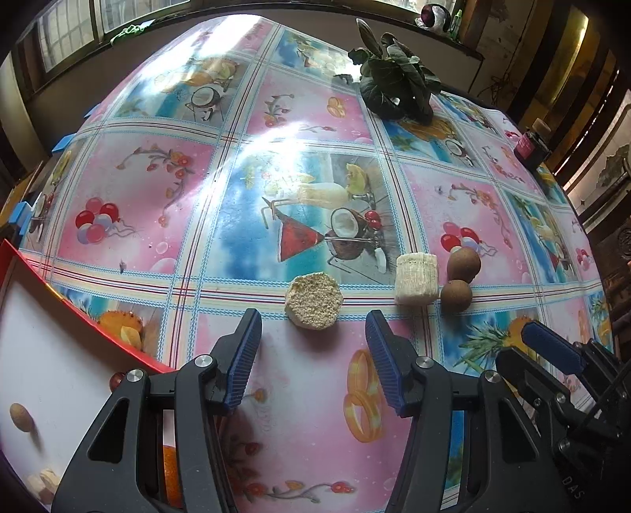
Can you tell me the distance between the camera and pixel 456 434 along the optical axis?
0.335ft

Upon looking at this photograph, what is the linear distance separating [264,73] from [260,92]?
4.1 centimetres

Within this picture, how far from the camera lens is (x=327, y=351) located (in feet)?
0.411

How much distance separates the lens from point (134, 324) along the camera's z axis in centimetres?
11.7

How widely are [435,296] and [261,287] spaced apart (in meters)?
0.100

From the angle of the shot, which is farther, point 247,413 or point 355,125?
point 355,125

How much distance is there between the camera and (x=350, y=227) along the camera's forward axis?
16.5 cm

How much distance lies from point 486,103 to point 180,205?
66.5 centimetres

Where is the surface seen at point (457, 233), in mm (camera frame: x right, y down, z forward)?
(119, -21, 175)

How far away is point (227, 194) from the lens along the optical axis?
0.170 meters

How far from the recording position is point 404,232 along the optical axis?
16.7 cm

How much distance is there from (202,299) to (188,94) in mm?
208

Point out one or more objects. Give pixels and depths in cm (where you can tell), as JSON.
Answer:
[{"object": "brown fruit", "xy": [21, 416]}, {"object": "orange", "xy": [172, 470]}, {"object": "dark leafy vegetable", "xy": [394, 89], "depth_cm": 23.7}, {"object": "red tray", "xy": [36, 355]}, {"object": "white cut chunk", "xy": [417, 278], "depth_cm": 12.4}]

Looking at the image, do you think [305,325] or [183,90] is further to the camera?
[183,90]

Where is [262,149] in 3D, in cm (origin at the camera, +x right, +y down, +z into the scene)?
(-4.4, -9.5, 19.6)

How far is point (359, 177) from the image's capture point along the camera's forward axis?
0.190 m

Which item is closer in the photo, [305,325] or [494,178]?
[305,325]

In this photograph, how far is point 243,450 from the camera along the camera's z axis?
9.4cm
